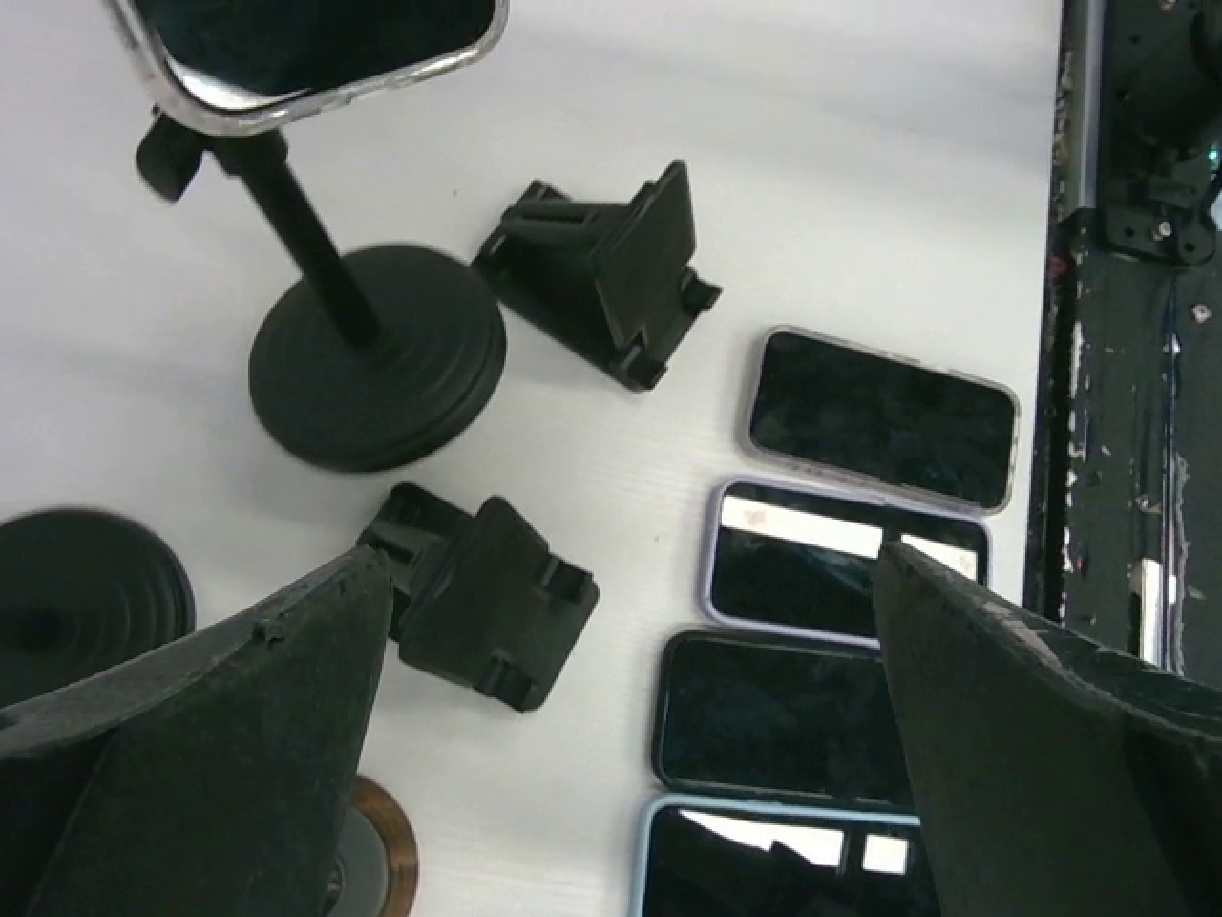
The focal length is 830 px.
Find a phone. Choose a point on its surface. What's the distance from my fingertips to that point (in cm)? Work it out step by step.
Where the fingertips would meet: at (630, 565), depth ≈ 14.9 cm
Phone: at (867, 419), depth ≈ 44.0 cm
Ahead = object depth − fingertip depth = 44.0 − 14.9 = 29.1 cm
Right of the fingertips ≈ 12.3 cm
Down from the fingertips ≈ -4.1 cm
Distance = √(ahead² + right² + down²) = √(29.1² + 12.3² + (-4.1)²) = 31.9 cm
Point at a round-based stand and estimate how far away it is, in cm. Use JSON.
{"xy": [79, 562], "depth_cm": 36.9}
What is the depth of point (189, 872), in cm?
8.2
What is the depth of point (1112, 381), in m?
0.477
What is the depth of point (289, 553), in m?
0.394
